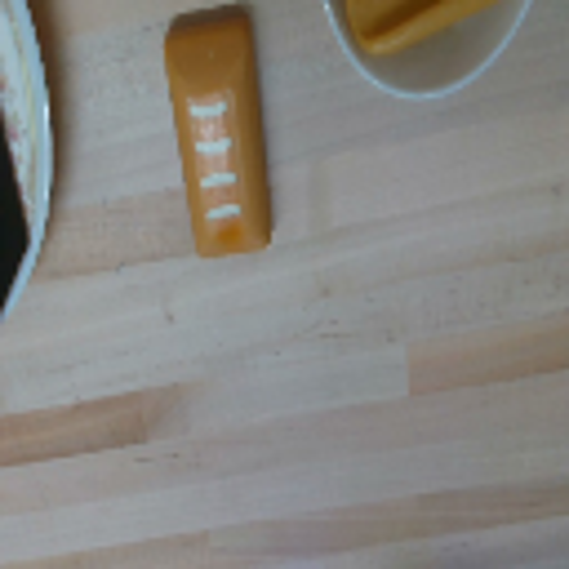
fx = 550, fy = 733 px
* **Distance (the surface at 73,282, the white bowl at 428,73) (cm):** 22.2
* **direct distance the surface at 51,340–the surface at 51,331 (cm):** 0.5
* **the orange bar at 220,131 z-depth (cm):** 28.4
